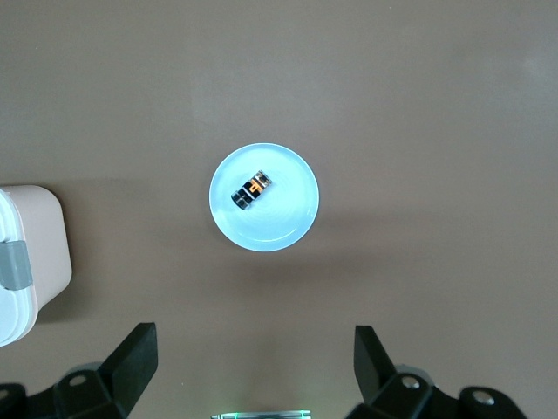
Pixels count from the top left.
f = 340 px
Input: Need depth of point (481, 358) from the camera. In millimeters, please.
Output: 641 millimeters
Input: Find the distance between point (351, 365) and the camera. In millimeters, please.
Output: 644 millimeters
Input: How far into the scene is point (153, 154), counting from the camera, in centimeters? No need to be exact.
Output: 57 centimeters
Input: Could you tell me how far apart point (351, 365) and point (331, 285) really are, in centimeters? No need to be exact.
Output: 17 centimeters
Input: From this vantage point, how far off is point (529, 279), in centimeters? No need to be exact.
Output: 61 centimeters
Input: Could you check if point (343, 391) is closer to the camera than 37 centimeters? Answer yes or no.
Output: No
